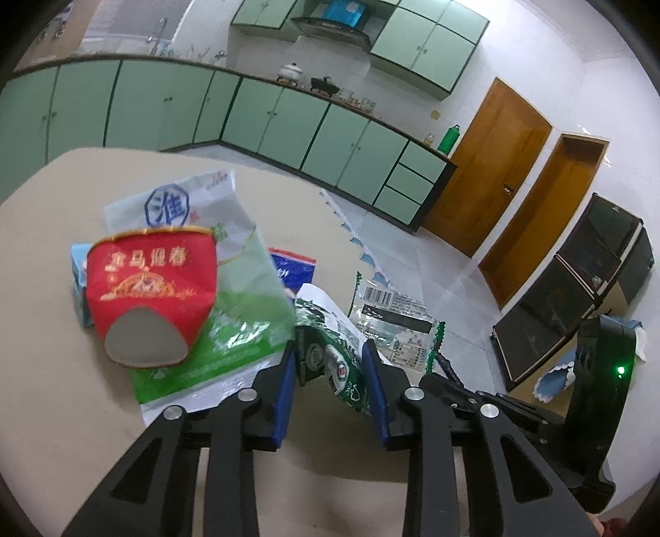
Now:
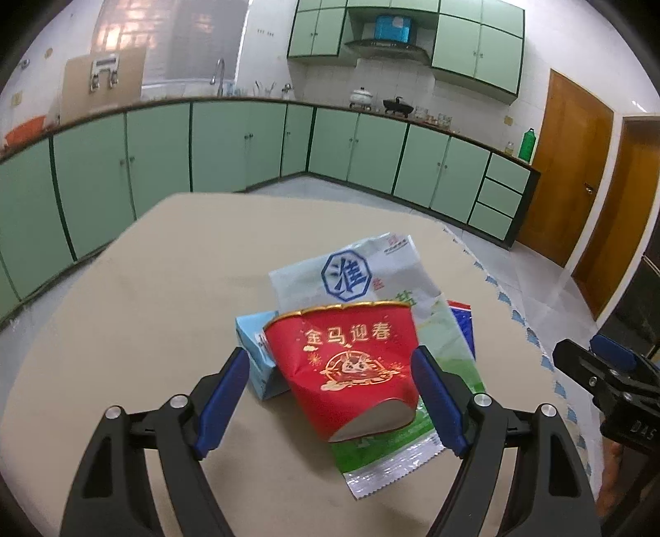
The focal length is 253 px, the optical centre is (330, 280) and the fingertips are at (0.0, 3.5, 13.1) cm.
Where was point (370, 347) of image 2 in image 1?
[166, 270]
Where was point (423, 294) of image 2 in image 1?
[235, 227]
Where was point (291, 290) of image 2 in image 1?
[118, 221]
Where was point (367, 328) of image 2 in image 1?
[166, 252]
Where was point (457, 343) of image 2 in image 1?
[269, 279]
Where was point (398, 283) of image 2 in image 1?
[213, 216]
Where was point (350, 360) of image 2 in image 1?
[143, 281]
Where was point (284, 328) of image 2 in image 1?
[97, 252]
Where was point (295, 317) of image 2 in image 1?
[108, 242]
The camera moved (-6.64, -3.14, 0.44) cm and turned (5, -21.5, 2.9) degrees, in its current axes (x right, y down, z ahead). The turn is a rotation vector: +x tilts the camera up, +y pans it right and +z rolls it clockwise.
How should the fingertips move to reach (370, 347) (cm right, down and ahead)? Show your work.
Match in image 1: (166, 270)
Lens distortion: too large to triangulate
Depth by eye ≈ 13.7 cm
Right of the camera = (x - centre x) * depth / focal length = (370 - 330) * 13.7 / 253 = 2.2 cm
Down from the camera = (y - centre y) * depth / focal length = (347 - 280) * 13.7 / 253 = 3.6 cm
From the fingertips = (right, down, depth) - fingertips = (2.2, 3.6, 13.7) - (0.0, 3.5, 13.1) = (2.2, 0.1, 0.6) cm
Between the fingers? maybe
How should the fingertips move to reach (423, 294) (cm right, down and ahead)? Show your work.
Match in image 1: (235, 227)
Lens distortion: too large to triangulate
Depth by eye ≈ 16.7 cm
Right of the camera ≈ 6.4 cm
Down from the camera ≈ 1.0 cm
From the fingertips = (right, down, depth) - fingertips = (6.4, 1.0, 16.7) - (0.0, 3.5, 13.1) = (6.4, -2.5, 3.6) cm
Between the fingers? no
